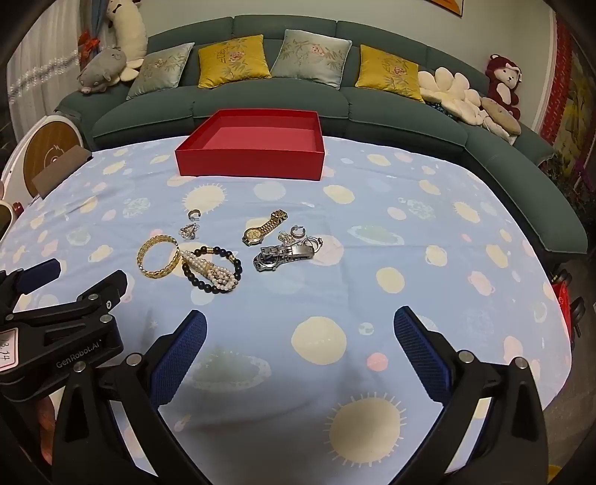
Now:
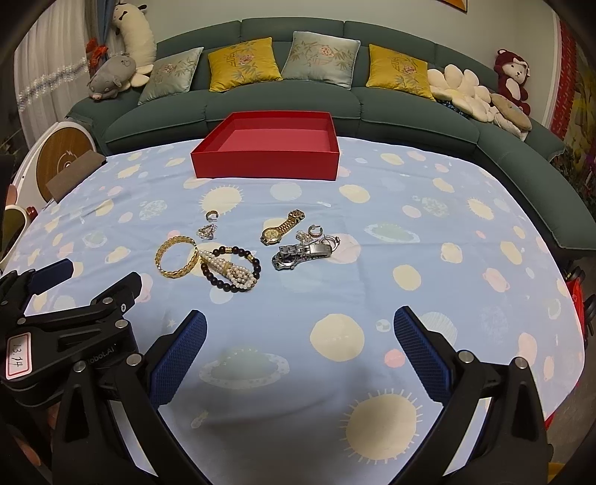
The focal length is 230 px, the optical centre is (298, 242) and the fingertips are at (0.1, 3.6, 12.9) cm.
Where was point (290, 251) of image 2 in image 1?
[272, 252]
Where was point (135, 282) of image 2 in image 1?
[121, 280]
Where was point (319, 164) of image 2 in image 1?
[304, 163]
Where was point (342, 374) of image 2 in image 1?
[325, 377]
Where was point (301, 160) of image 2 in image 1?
[286, 160]
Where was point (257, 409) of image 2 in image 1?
[241, 412]
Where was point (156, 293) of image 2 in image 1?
[138, 293]
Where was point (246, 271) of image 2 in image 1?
[227, 272]
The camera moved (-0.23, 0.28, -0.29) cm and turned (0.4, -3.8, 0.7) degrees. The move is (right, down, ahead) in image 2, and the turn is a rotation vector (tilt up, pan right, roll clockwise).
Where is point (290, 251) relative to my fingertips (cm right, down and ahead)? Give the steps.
Match in image 1: (272, 252)
Lens distortion: small
Without the rotation = (272, 252) rotated by (-0.4, 3.8, -0.7) degrees = (287, 254)
Disparity in x = 287 - 290 = -3 px, too small to triangulate
Depth ~ 23.8 cm
Right of the camera = (x - centre x) * depth / focal length = (290 - 298) * 23.8 / 230 = -0.8 cm
Down from the camera = (y - centre y) * depth / focal length = (251 - 242) * 23.8 / 230 = 0.9 cm
Offset = (right, down, depth) - fingertips = (-0.8, 0.9, 23.8) - (0.1, 3.6, 12.9) = (-0.9, -2.7, 10.9) cm
Between the fingers? no
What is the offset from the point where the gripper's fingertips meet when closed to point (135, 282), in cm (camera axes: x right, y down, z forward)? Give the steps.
Match in image 1: (121, 280)
Lens distortion: too large to triangulate
Depth ~ 13.1 cm
Right of the camera ~ -11.5 cm
Down from the camera ~ 2.8 cm
Offset = (right, down, depth) - fingertips = (-11.5, 2.8, 13.1) - (0.1, 3.6, 12.9) = (-11.6, -0.8, 0.2) cm
Between the fingers? no
